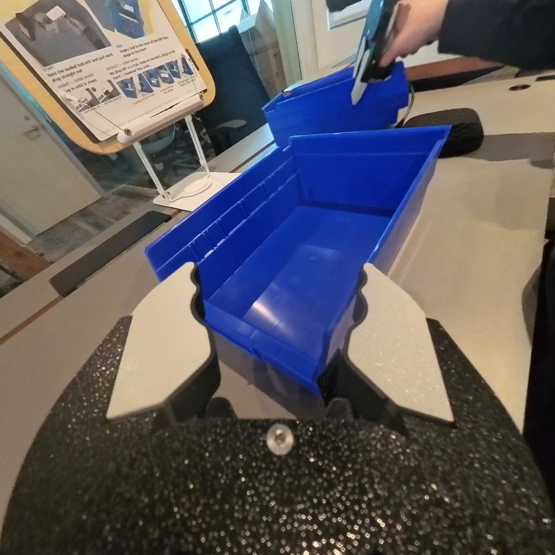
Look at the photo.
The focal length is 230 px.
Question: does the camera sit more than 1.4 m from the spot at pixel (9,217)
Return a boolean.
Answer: true

